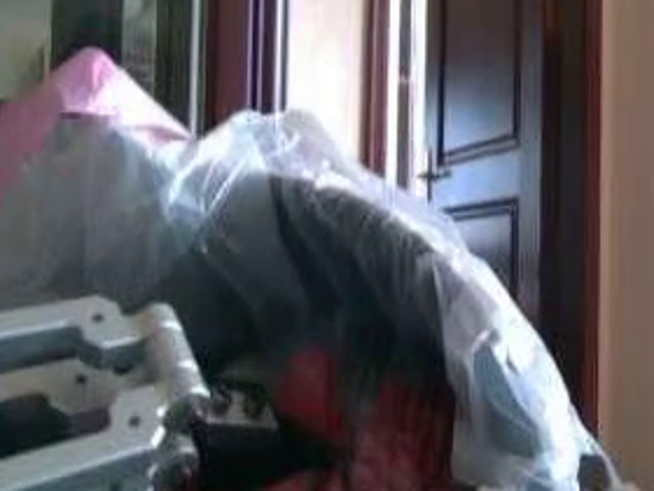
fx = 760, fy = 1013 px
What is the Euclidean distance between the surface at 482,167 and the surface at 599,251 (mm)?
Roughly 540 mm.
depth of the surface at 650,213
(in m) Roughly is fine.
Roughly 2.24 m.
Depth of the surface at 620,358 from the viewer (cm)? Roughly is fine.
Roughly 230 cm.
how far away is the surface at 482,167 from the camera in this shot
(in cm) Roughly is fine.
Roughly 271 cm.
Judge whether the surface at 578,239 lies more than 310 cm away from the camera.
No.
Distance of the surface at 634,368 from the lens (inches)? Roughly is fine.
Roughly 89 in.
